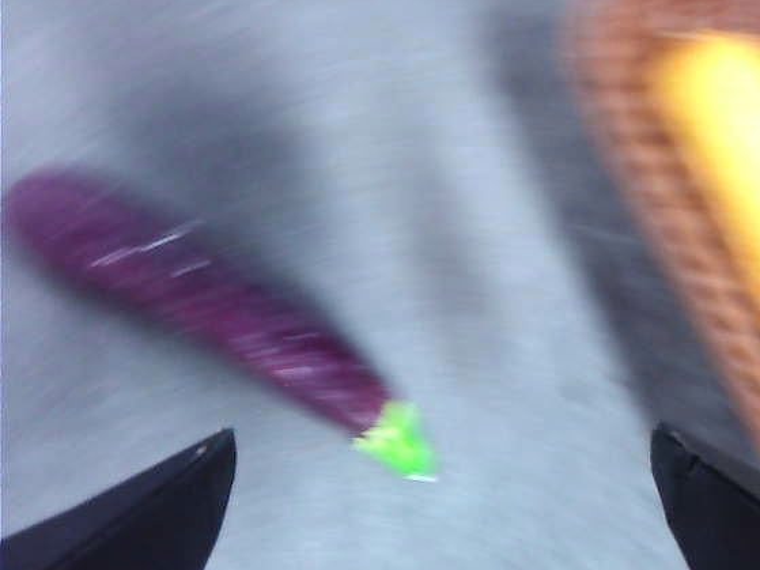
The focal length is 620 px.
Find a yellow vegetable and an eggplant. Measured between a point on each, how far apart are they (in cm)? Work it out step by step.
Yellow vegetable: at (741, 113), depth ≈ 23.0 cm
Eggplant: at (91, 233), depth ≈ 20.1 cm
Gap in the image plane ≈ 22.9 cm
Depth gap = 23.0 − 20.1 = 2.9 cm
Straight-line distance = √(gap in the image plane² + depth gap²) = √(22.9² + 2.9²) = 23.1 cm
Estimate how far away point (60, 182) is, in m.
0.208
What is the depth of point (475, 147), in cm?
29.5
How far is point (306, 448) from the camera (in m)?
0.243
